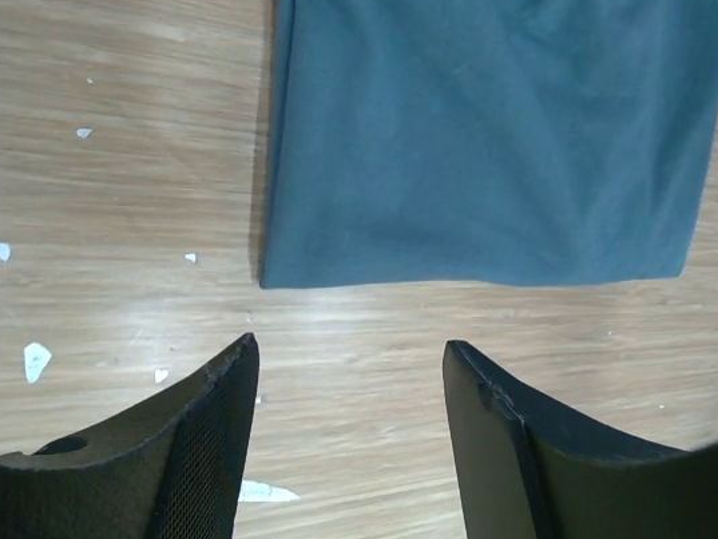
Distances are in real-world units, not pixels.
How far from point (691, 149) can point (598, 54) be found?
0.081 meters

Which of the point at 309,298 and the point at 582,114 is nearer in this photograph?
the point at 309,298

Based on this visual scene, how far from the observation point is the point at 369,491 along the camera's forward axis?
0.959ft

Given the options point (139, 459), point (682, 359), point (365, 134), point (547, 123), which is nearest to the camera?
point (139, 459)

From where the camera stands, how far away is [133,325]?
21.5 cm

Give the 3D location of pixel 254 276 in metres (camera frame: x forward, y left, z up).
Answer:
(0.231, 0.046, -0.003)

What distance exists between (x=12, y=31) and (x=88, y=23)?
2.3cm

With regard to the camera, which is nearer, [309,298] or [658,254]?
[309,298]

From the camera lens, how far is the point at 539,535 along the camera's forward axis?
7.4cm

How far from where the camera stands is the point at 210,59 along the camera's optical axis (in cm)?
20.0

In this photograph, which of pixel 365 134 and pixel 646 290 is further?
pixel 646 290

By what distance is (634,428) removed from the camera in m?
0.381

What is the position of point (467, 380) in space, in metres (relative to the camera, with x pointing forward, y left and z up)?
(0.120, -0.025, -0.026)

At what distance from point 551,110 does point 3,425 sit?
0.285 m

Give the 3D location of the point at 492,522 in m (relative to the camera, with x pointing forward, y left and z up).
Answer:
(0.099, -0.026, -0.049)

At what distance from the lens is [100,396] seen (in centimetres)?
21.7

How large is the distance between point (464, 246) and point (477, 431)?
16.3 cm

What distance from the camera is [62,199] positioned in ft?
0.631

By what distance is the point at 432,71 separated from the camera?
9.26 inches

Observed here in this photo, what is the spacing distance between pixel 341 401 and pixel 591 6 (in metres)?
0.234

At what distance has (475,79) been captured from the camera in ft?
0.806

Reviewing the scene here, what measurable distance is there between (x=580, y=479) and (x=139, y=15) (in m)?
0.199

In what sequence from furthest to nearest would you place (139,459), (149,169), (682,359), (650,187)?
(682,359)
(650,187)
(149,169)
(139,459)
